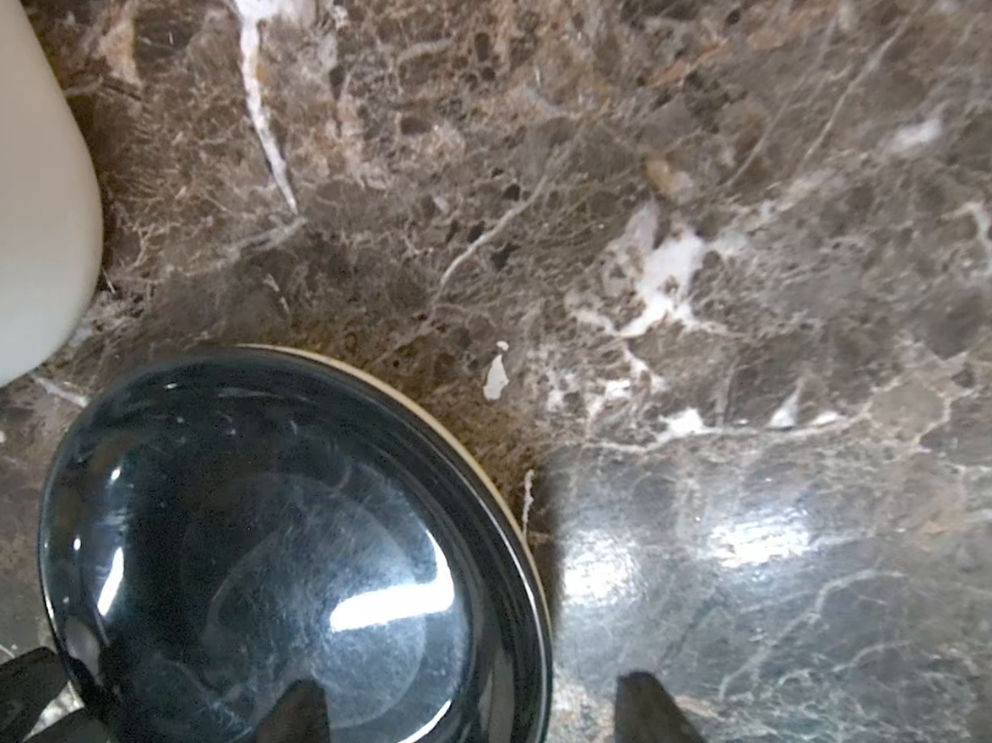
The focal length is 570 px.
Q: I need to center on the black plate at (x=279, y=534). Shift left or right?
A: The black plate at (x=279, y=534)? left.
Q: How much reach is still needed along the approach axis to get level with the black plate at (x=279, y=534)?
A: Estimated 57 millimeters.
